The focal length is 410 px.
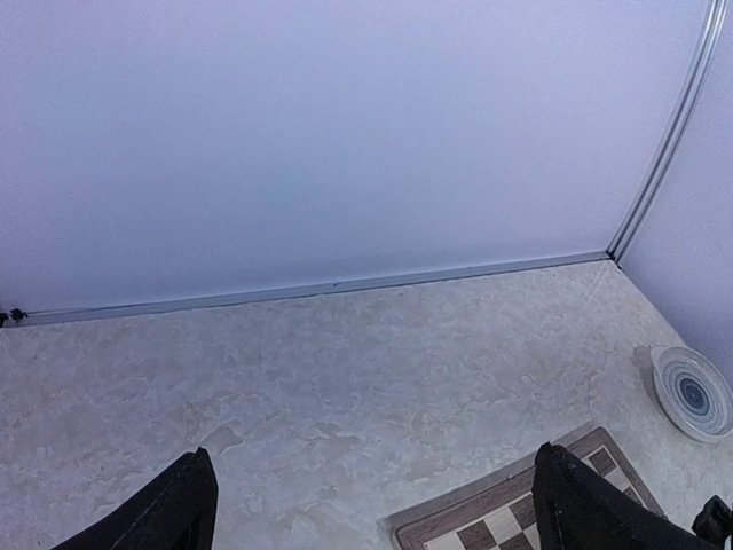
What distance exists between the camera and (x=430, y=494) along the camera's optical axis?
36.3cm

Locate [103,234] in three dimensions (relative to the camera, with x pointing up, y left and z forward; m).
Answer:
(0.052, 0.331, 0.432)

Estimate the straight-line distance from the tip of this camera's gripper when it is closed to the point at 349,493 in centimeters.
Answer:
30.6

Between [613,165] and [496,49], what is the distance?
365mm

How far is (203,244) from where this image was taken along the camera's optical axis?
49.5 cm

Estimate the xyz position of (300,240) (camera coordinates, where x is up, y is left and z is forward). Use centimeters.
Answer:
(4.9, 9.1, 54.4)

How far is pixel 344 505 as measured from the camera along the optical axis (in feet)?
1.128

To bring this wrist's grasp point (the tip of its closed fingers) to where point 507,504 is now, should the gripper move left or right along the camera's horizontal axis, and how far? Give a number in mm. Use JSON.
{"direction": "right", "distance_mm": 135}

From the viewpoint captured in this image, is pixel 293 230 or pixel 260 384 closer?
pixel 260 384

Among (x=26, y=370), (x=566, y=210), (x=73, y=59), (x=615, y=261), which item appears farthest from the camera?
(x=615, y=261)

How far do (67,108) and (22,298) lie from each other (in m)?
0.304

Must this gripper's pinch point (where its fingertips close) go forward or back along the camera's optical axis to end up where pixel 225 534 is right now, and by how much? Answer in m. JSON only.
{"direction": "forward", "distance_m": 0.207}

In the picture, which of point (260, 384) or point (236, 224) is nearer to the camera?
point (260, 384)

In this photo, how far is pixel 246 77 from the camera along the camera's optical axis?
375mm

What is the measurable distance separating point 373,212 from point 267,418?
0.303 m

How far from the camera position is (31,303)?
0.448 meters

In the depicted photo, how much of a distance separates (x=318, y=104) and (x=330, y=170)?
0.287ft

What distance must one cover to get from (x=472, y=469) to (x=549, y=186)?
0.466m

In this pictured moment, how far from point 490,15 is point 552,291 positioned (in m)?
0.450

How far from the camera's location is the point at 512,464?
39.6 cm

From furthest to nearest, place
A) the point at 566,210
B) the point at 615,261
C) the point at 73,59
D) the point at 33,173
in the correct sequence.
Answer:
1. the point at 615,261
2. the point at 566,210
3. the point at 33,173
4. the point at 73,59

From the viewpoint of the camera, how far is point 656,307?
2.376 feet

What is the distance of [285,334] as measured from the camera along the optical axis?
49.7cm

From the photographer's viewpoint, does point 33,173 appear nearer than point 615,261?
Yes

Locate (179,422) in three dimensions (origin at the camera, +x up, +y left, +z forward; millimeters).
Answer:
(-155, 200, 380)

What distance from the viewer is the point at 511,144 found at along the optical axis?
541mm

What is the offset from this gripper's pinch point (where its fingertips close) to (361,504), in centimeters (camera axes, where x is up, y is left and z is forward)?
(-16.9, 0.8, 25.3)
